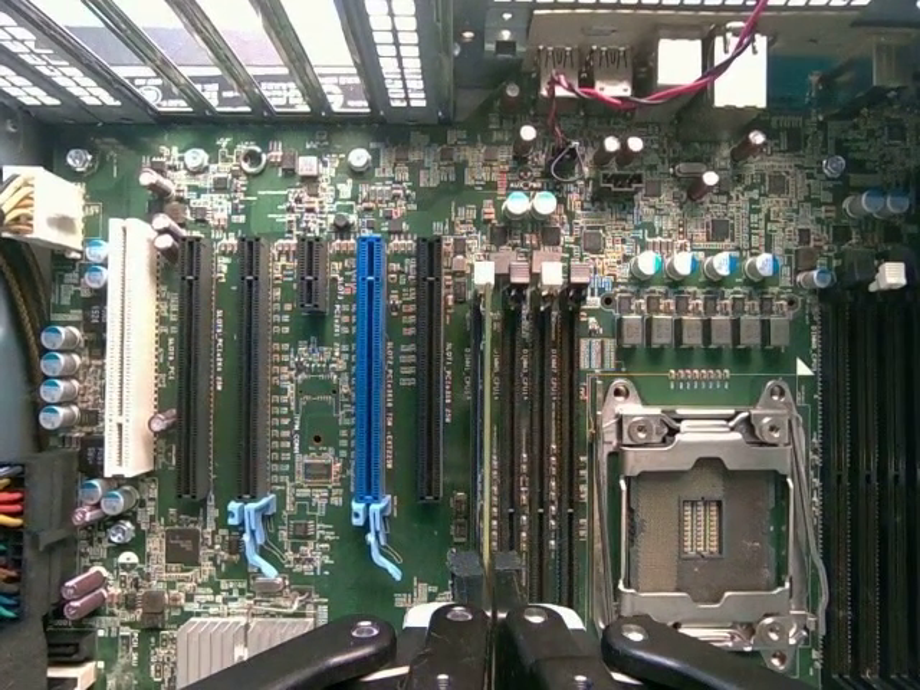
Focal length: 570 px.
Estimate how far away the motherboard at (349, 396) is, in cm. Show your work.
Real size ~ 27.3 cm
Edges: (56, 398), (825, 393)
Size in the image = sqrt((825 - 56)**2 + (398 - 393)**2) = 769 px
Depth = focal length * real size / size in the image = 570 * 27.3 / 769 = 20.2 cm
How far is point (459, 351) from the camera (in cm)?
20.4
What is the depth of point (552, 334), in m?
0.202
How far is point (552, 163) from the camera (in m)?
0.193
